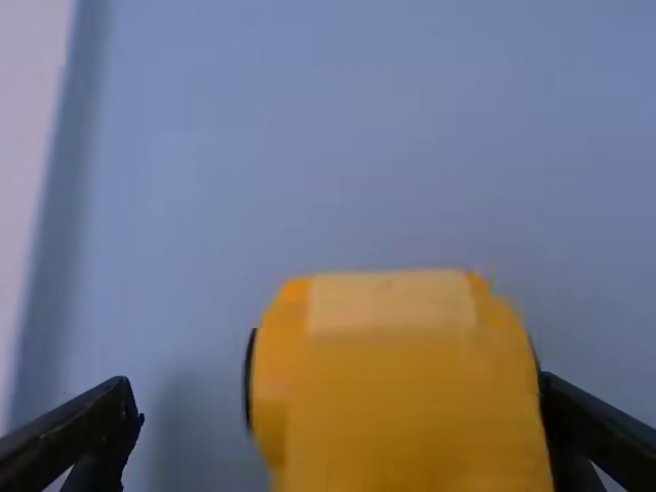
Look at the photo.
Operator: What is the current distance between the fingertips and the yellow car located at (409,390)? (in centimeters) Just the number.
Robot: 3.2
